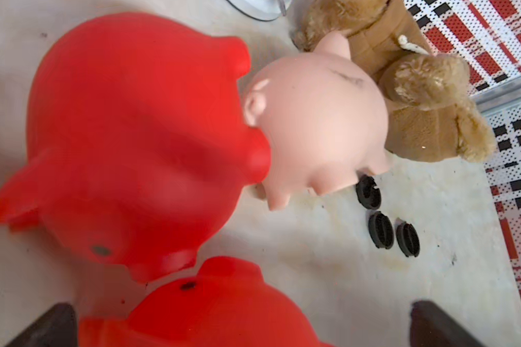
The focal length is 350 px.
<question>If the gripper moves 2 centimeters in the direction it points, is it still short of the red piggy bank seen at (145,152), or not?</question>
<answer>yes</answer>
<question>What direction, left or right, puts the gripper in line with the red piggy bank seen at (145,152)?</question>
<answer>left</answer>
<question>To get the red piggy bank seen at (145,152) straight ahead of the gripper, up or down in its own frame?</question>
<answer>up</answer>
